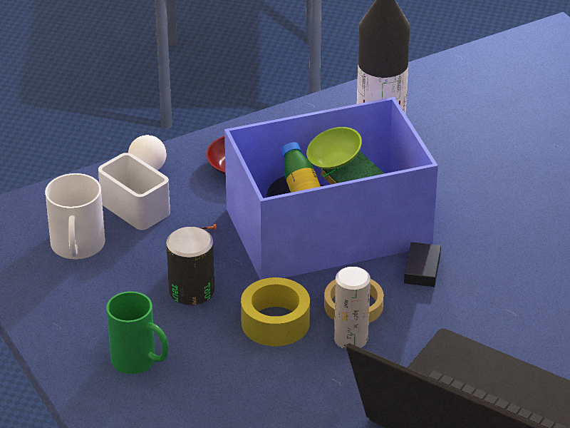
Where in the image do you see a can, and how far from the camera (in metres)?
[190,265], 2.880 metres

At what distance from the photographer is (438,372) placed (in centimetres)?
280.3

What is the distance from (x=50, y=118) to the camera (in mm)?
4733

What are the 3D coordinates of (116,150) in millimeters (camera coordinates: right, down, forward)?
(-427, -162, 4626)

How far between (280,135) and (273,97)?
5.753ft

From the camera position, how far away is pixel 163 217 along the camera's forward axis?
10.192ft

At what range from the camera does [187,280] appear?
2900 millimetres

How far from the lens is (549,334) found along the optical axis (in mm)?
2886

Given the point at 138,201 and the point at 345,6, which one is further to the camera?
the point at 345,6

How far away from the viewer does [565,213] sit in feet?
10.238

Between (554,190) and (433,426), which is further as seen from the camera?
(554,190)

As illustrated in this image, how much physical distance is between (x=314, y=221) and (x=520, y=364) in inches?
15.85

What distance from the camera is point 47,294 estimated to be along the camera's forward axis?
2.960 metres

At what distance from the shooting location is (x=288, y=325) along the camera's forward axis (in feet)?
9.328

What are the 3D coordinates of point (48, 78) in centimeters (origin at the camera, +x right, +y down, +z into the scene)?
(-63.0, -36.2, 487.3)

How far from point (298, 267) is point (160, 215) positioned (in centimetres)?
27.2

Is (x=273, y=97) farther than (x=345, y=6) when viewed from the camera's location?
No

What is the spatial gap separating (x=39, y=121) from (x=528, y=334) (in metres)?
2.141
